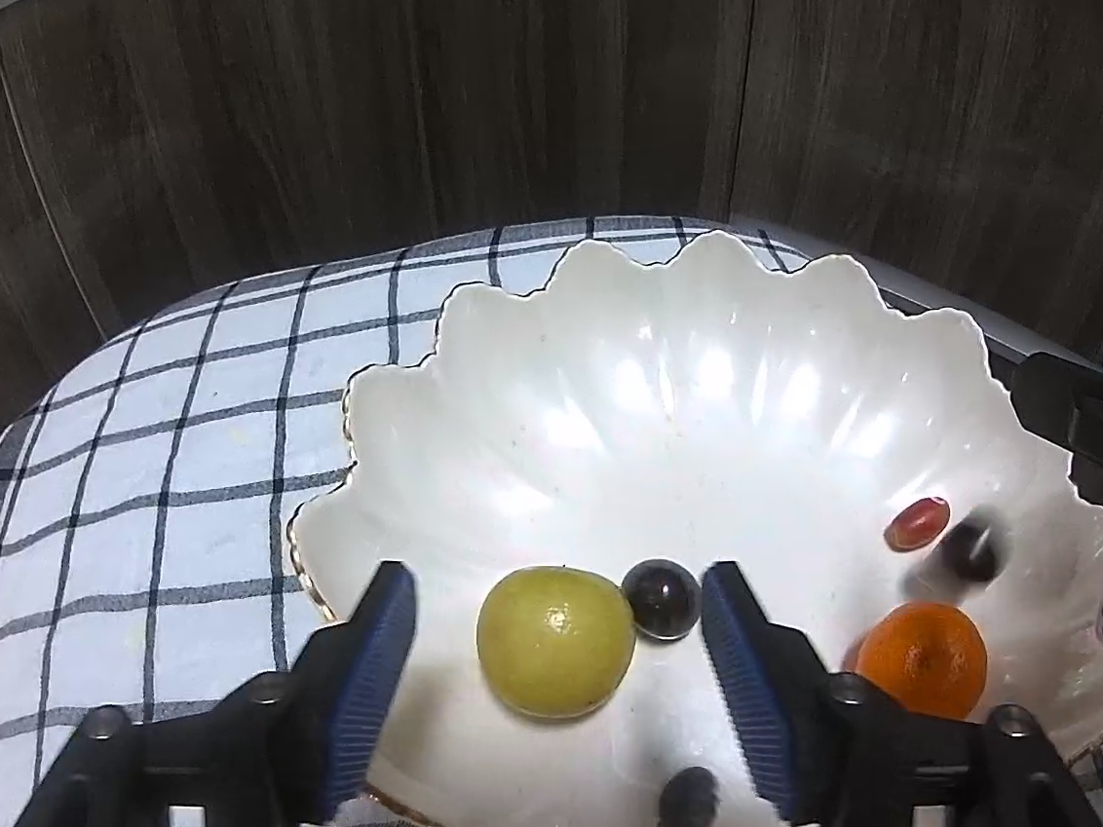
Question: In the real world, how wide is the green fruit at (555,630)? Answer in cm. Just the number.
Answer: 4.5

Question: distance from camera to the blueberry at (664,594)? Answer in cm. Just the number.
Answer: 18.4

